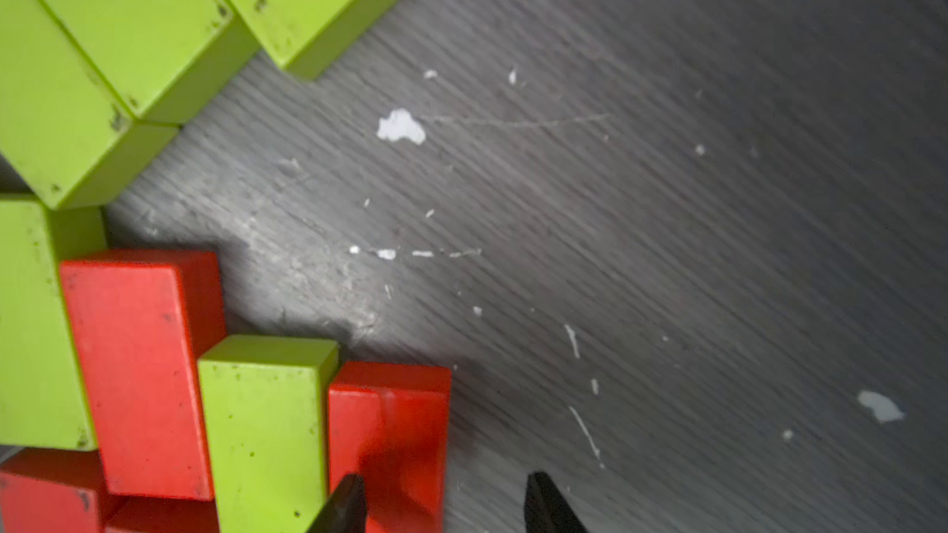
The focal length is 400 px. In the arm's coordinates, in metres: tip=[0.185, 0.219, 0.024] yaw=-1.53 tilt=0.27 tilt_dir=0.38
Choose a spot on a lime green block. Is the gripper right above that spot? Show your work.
Lime green block: at (268, 448)
Going straight down, the gripper lands at: (460, 454)
Error right in the picture ~ -0.046 m
Error up in the picture ~ 0.009 m
Picture right, in the arm's axes = (cos(yaw), sin(yaw)) = (cos(-1.53), sin(-1.53)) = (0.041, -0.999)
Picture up, in the arm's axes = (-sin(yaw), cos(yaw)) = (0.999, 0.041)
Move = error right * picture right + error up * picture up = -0.046 * (0.041, -0.999) + 0.009 * (0.999, 0.041) = (0.007, 0.046) m
New position = tip + move = (0.185, 0.219) + (0.007, 0.046) = (0.192, 0.265) m
Distance to move = sqrt(0.007**2 + 0.046**2) = 0.047 m
Lined up (within 0.02 m)? 0.047 >= 0.02, so no
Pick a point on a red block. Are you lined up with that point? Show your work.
Red block: at (397, 429)
Going straight down, the gripper lands at: (460, 454)
Error right in the picture ~ -0.014 m
Error up in the picture ~ 0.015 m
Picture right, in the arm's axes = (cos(yaw), sin(yaw)) = (cos(-1.53), sin(-1.53)) = (0.041, -0.999)
Picture up, in the arm's axes = (-sin(yaw), cos(yaw)) = (0.999, 0.041)
Move = error right * picture right + error up * picture up = -0.014 * (0.041, -0.999) + 0.015 * (0.999, 0.041) = (0.014, 0.015) m
New position = tip + move = (0.185, 0.219) + (0.014, 0.015) = (0.199, 0.234) m
Distance to move = sqrt(0.014**2 + 0.015**2) = 0.021 m
Lined up (within 0.02 m)? 0.021 >= 0.02, so no
